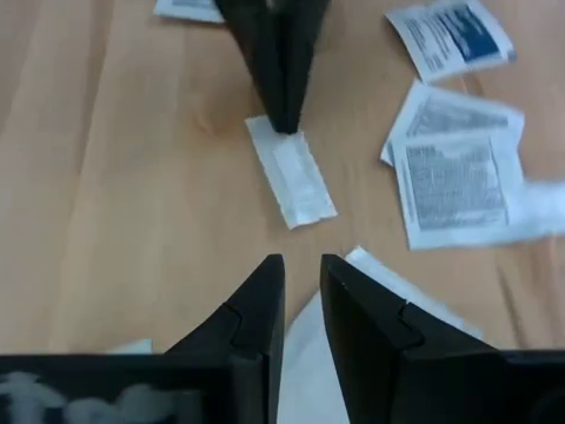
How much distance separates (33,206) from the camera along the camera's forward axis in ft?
0.56

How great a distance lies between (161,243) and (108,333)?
0.04 meters

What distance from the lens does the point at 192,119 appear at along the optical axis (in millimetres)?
184

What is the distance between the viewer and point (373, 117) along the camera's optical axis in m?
0.18

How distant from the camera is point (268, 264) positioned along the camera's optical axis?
0.10 m

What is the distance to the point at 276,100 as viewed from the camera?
0.16 m

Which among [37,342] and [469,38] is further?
[469,38]

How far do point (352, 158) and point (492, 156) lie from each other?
0.194ft

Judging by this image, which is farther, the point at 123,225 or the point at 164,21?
the point at 164,21

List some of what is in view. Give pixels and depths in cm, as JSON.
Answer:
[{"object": "small oblong packet", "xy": [291, 173], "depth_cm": 16.8}]

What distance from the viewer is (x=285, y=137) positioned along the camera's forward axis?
6.93 inches

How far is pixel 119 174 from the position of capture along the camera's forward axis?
0.17 metres

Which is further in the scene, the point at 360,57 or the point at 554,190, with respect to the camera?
the point at 360,57

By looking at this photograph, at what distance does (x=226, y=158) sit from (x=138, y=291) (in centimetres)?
6.8

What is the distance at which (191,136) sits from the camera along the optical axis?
18.0 centimetres

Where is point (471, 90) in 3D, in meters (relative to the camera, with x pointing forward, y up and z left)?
(0.181, 0.057, -0.088)

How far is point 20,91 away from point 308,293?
0.18 m

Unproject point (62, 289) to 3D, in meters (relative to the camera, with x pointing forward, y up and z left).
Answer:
(0.153, -0.031, 0.089)
